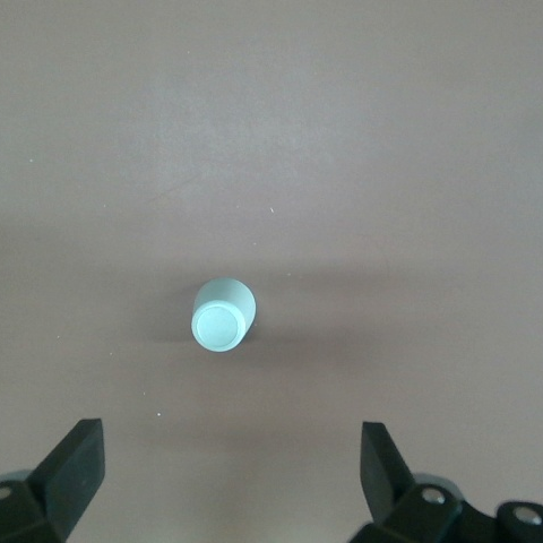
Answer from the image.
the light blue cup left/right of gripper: left
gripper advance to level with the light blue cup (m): 0.290
